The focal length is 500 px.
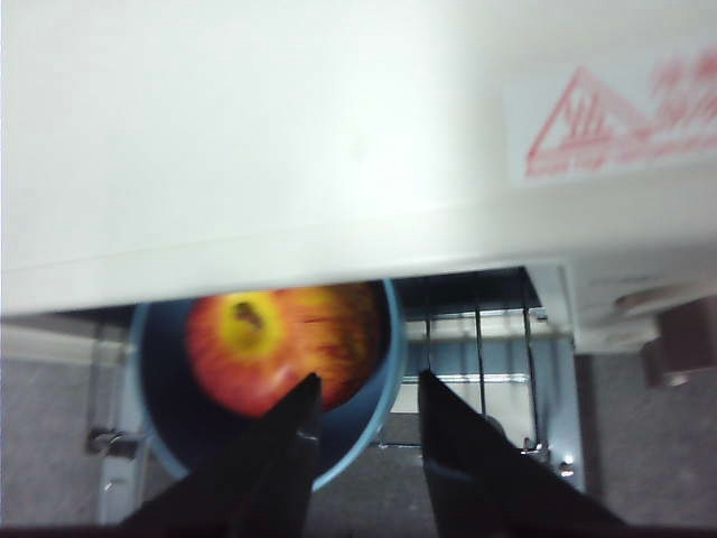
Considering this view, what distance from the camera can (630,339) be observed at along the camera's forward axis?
19.3 centimetres

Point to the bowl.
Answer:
(169, 416)

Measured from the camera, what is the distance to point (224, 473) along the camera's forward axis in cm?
7.8

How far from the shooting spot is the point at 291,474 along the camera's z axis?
0.305ft

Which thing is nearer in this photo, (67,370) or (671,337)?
(671,337)

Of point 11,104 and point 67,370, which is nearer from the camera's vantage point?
point 11,104

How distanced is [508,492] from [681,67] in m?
0.074

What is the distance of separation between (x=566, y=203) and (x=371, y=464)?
0.246m

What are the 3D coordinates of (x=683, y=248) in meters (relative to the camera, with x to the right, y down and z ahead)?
(0.057, -0.003, 0.091)

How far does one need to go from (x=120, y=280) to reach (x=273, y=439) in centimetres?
6.5

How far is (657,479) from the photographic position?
24.5cm

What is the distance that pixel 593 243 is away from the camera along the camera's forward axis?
0.092 meters

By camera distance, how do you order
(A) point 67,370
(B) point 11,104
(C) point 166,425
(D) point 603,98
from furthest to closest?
(A) point 67,370
(C) point 166,425
(B) point 11,104
(D) point 603,98

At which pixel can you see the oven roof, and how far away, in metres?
[281, 135], 0.115 metres

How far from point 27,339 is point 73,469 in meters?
0.159

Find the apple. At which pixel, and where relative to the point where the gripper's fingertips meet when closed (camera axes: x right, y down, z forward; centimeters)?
(281,337), offset (-3.1, -0.5, 5.4)

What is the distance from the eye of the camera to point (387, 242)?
10.2 cm

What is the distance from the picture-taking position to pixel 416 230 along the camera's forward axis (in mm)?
99

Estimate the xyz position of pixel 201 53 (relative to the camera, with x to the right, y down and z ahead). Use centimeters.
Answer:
(-4.3, -5.5, 13.1)

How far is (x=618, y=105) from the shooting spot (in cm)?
8.8
